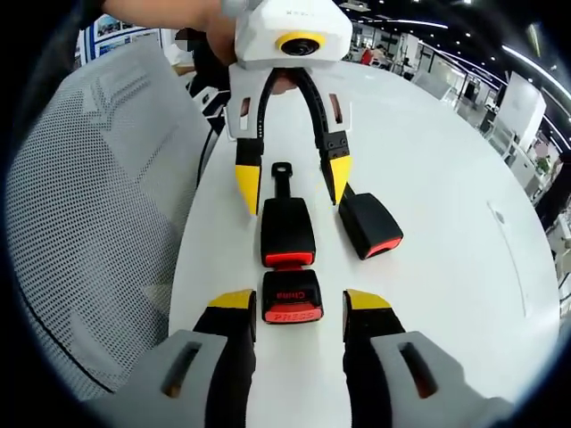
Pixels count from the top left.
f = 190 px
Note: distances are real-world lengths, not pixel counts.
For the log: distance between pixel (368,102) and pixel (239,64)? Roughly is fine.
0.52 m.
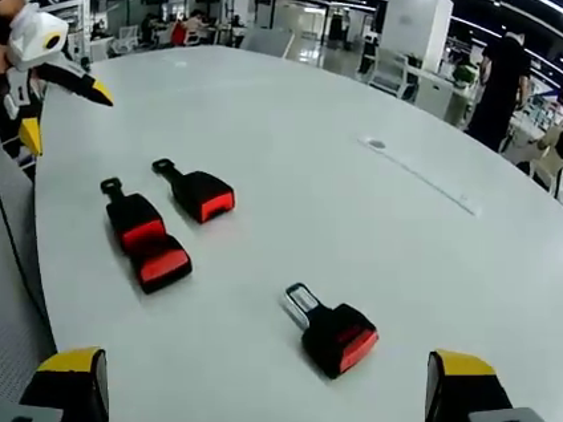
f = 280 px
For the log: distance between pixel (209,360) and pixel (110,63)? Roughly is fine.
1.70 m.
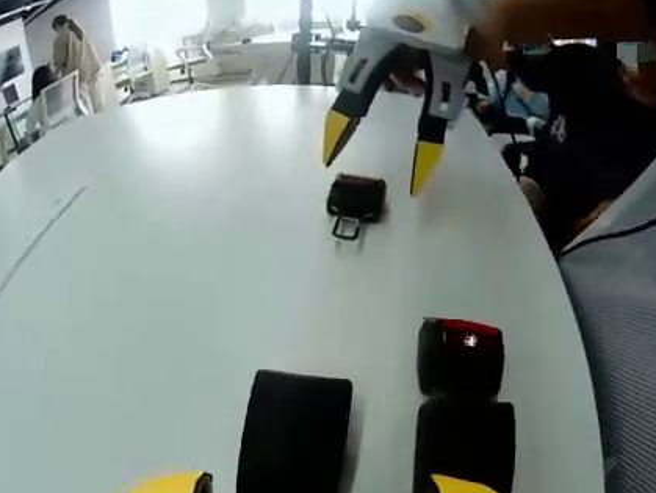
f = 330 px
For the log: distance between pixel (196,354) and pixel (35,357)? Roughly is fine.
0.15 m.
